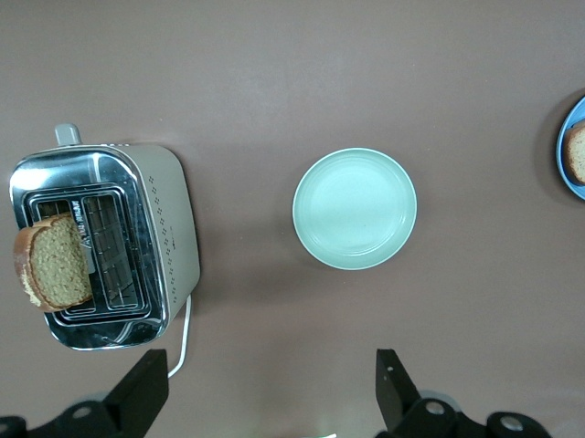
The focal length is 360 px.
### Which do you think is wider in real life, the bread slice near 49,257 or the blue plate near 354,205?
blue plate

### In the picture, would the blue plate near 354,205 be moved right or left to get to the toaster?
left

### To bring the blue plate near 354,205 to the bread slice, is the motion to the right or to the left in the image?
left

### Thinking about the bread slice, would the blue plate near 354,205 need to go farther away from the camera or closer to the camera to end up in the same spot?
closer

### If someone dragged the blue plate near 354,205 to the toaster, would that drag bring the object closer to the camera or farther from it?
closer

